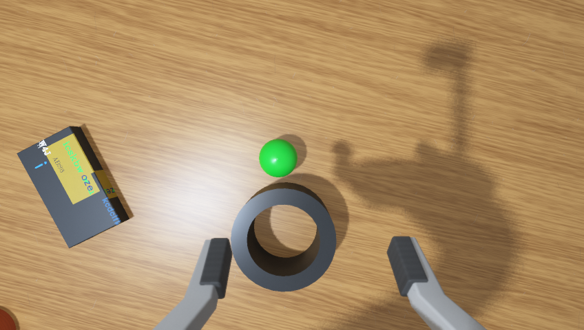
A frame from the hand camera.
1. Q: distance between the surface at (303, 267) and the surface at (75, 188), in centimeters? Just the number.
27.6
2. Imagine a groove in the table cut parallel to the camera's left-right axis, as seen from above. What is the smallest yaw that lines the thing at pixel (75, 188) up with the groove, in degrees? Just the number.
64
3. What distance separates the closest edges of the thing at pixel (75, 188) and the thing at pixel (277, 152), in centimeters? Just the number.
17.7
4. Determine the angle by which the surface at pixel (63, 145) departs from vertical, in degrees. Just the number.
90
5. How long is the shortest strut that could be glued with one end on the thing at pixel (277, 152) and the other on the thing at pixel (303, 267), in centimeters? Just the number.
0.9
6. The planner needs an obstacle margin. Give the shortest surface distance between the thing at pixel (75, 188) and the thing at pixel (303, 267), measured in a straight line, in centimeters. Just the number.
13.5
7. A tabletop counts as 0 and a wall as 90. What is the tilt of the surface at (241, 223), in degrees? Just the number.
0
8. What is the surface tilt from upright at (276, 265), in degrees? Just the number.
0
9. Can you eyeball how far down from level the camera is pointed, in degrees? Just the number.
86
